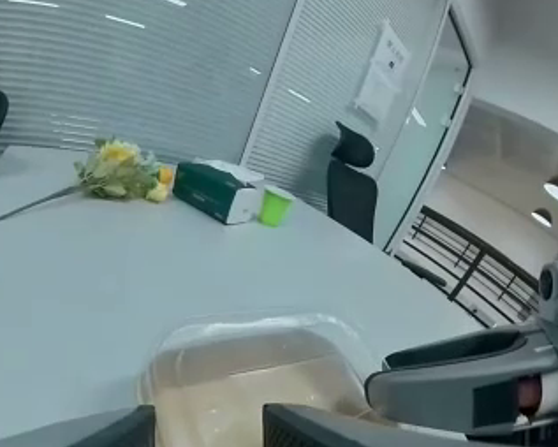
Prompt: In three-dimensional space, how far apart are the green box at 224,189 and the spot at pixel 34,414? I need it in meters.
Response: A straight line from the green box at 224,189 to the spot at pixel 34,414 would be 0.438 meters long.

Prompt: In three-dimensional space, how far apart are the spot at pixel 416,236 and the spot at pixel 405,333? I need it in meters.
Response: A straight line from the spot at pixel 416,236 to the spot at pixel 405,333 would be 2.814 meters long.

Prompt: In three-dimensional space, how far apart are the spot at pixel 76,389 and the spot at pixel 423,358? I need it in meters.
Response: A straight line from the spot at pixel 76,389 to the spot at pixel 423,358 would be 0.240 meters long.

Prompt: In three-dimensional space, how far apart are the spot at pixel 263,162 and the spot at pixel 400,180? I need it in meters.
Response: A straight line from the spot at pixel 263,162 to the spot at pixel 400,180 would be 1.430 meters long.

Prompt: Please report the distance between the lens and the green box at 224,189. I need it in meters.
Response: Looking through the camera, the green box at 224,189 is about 0.485 meters away.

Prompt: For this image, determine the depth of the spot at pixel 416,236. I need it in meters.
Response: The range from the camera to the spot at pixel 416,236 is 2.902 meters.

